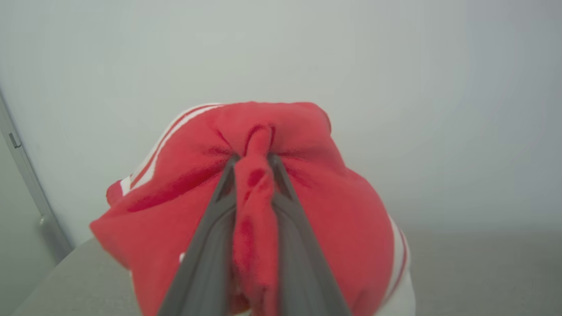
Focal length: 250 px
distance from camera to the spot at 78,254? 38.3 cm
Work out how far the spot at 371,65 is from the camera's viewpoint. 46.0 cm
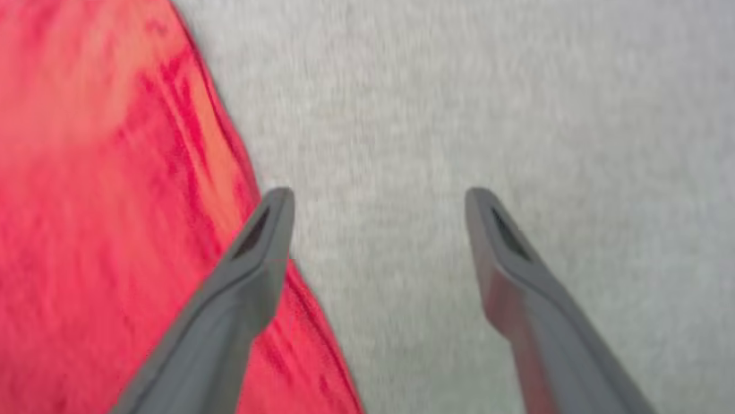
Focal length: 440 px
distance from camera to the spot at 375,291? 15.9 cm
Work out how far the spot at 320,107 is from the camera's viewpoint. 16.5 cm
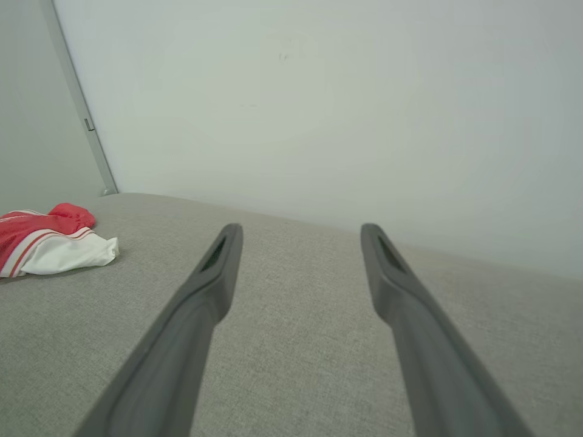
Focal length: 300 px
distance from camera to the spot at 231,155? 70.2 cm
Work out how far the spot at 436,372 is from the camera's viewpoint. 6.0 cm
